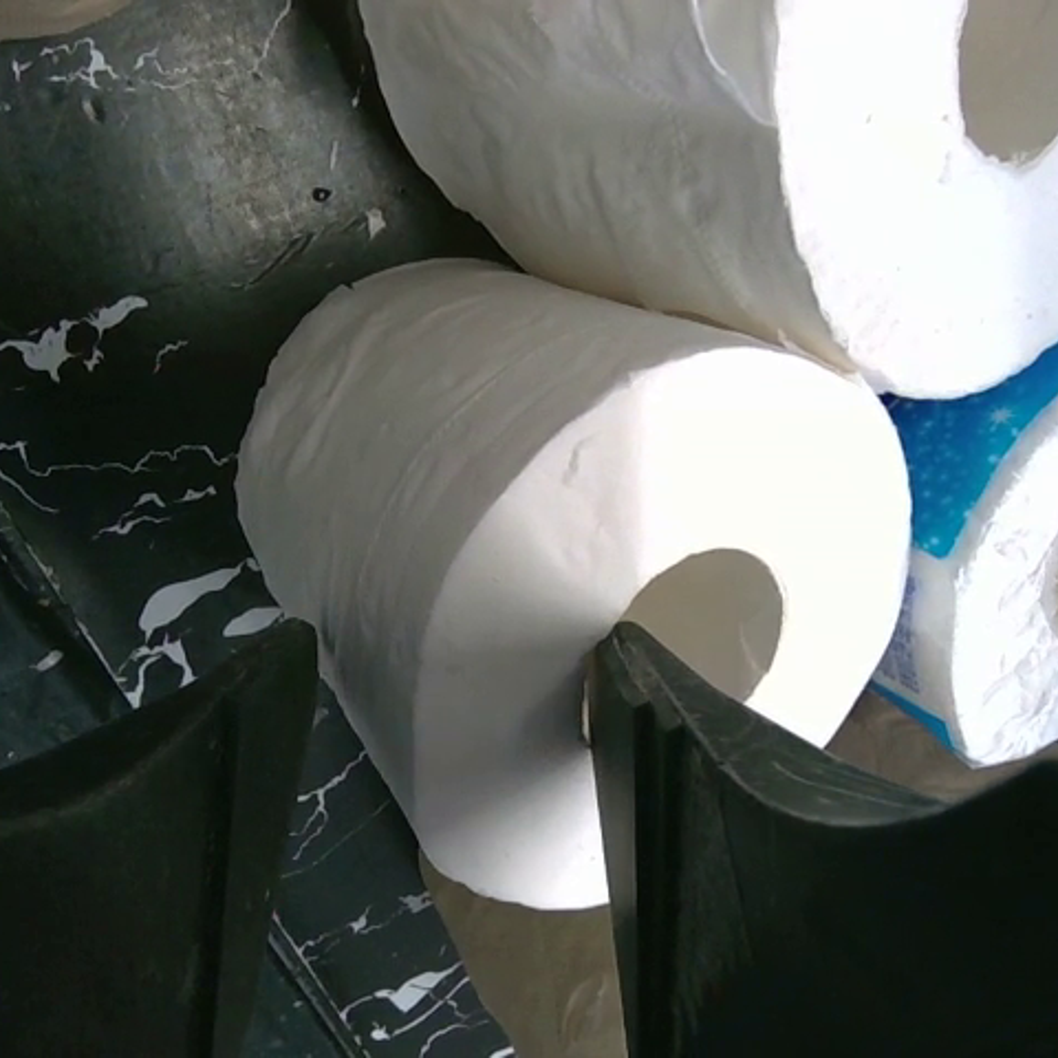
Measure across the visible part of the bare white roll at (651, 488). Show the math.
Real size ~ 9.6 cm
Endpoints: (329, 680), (843, 375)
Size in the image = sqrt((843 - 329)**2 + (680 - 375)**2) = 598 px
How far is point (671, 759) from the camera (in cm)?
8.7
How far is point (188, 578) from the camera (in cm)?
20.4
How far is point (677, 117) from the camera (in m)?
0.118
